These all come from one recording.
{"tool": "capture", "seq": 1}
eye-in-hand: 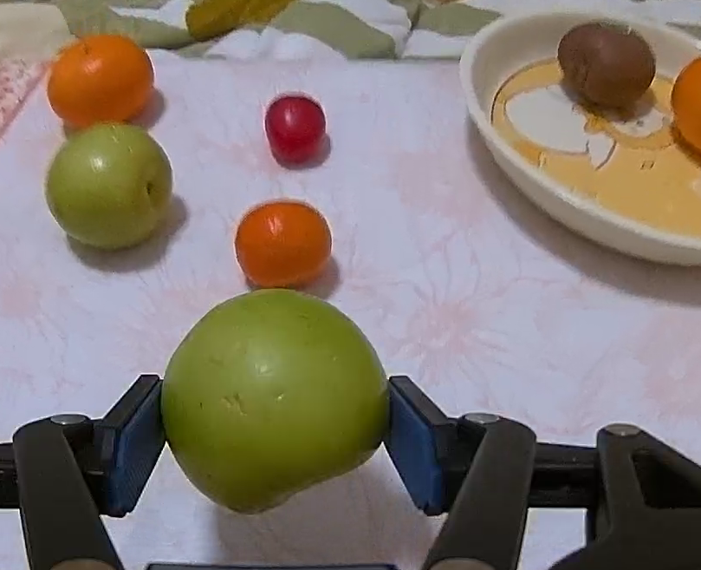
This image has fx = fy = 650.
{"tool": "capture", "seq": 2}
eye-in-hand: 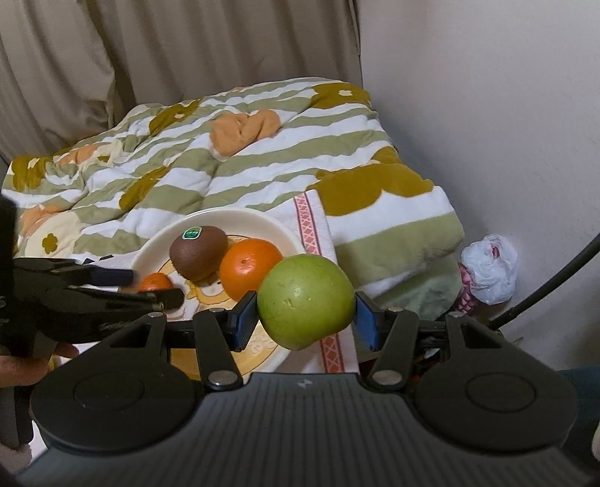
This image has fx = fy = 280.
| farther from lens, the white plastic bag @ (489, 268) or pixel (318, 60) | pixel (318, 60) |
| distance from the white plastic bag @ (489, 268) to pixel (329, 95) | 739 mm |
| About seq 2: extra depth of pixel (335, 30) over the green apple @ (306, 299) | 916 mm |
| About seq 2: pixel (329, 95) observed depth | 885 mm |
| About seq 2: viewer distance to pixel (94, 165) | 785 mm |
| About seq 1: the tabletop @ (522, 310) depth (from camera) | 255 mm |
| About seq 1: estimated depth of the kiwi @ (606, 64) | 311 mm |
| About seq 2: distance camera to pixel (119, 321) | 134 mm |
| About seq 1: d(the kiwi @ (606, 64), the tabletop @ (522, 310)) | 153 mm |
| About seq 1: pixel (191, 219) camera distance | 283 mm |
